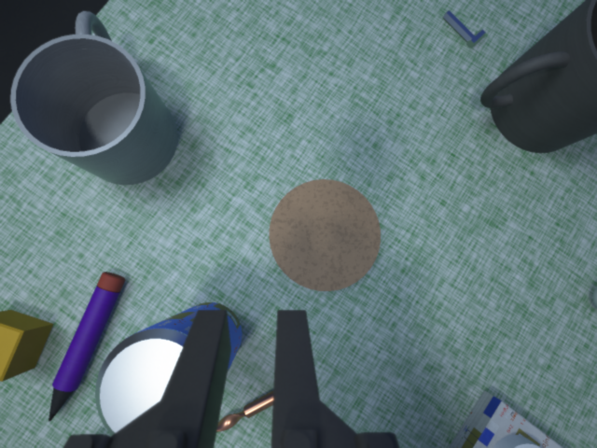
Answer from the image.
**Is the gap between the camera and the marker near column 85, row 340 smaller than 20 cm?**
No

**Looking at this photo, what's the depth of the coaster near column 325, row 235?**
29.9 cm

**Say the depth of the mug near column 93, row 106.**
30.1 cm

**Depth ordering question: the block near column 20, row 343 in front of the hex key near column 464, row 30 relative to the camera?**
Yes

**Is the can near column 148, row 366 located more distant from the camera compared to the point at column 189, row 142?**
No

